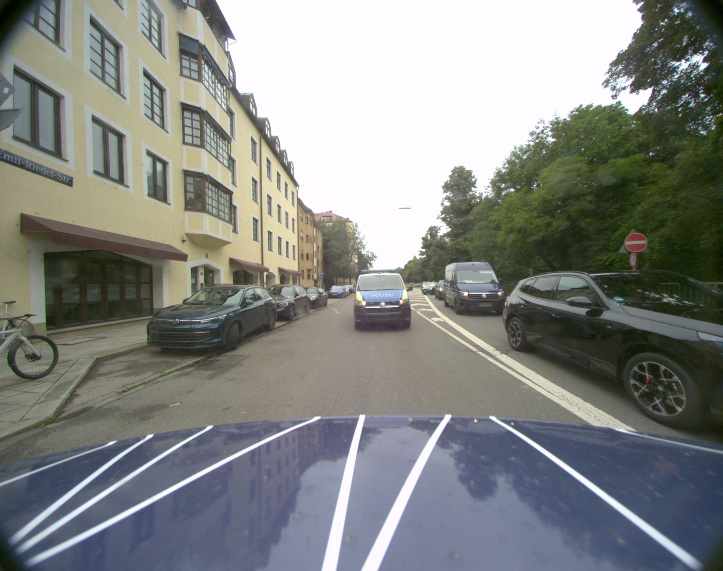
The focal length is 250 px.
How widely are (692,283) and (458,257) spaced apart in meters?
31.5

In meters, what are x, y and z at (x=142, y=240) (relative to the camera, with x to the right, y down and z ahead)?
(-8.52, -1.84, 9.79)

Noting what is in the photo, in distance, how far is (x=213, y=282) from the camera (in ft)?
49.5

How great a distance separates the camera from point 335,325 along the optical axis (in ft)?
34.0

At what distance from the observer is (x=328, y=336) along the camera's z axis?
832 cm

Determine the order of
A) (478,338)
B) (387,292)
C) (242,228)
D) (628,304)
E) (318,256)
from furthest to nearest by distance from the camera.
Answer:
(318,256), (242,228), (387,292), (478,338), (628,304)

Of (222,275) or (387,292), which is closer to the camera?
(387,292)

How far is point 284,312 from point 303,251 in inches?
1058

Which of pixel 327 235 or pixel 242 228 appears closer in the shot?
pixel 242 228

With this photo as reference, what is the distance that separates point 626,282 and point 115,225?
972 inches

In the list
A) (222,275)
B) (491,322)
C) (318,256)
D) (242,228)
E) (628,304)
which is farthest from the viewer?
(318,256)

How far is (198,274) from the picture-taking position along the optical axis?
1361 centimetres

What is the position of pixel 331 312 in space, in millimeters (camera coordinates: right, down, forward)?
(-1879, 1460, 15058)

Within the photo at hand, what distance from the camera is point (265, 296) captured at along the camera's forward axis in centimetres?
903

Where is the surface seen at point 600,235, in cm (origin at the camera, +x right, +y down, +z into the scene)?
(1561, -348, 1671)

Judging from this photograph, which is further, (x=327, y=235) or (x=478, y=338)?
(x=327, y=235)

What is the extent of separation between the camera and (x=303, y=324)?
11244mm

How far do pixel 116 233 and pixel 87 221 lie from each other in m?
0.95

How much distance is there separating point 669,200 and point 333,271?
48357mm

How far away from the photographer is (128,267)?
9.65 m

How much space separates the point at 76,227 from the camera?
24.7 ft

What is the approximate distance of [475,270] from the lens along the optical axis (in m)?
12.3

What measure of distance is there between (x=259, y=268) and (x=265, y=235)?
4627 mm
